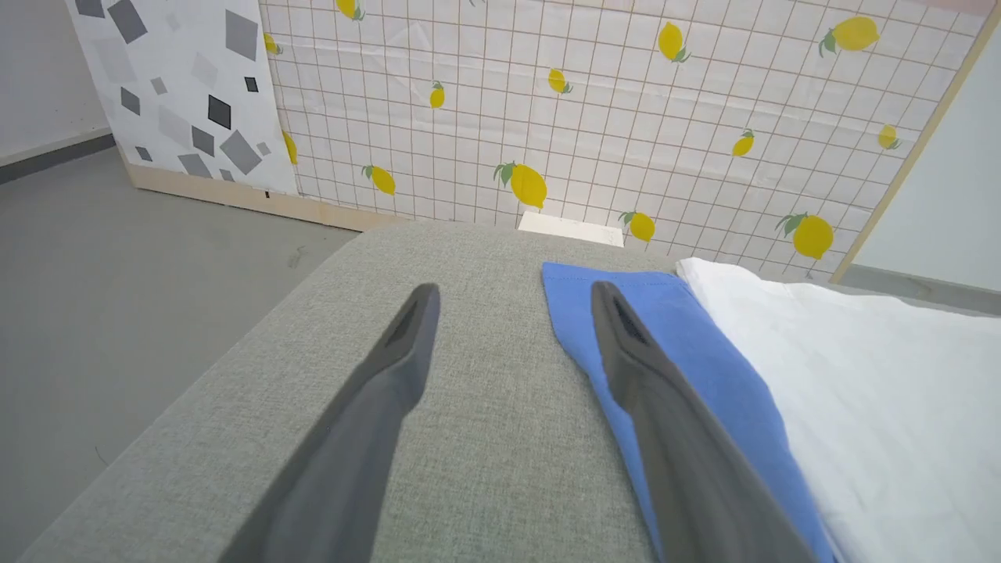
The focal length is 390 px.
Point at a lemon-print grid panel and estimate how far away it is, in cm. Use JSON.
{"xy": [586, 117], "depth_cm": 73.9}
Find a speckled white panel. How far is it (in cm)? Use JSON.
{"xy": [181, 94], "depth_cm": 88.0}
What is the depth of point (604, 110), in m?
0.724
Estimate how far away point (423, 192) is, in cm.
90.2
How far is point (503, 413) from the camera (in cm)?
18.6
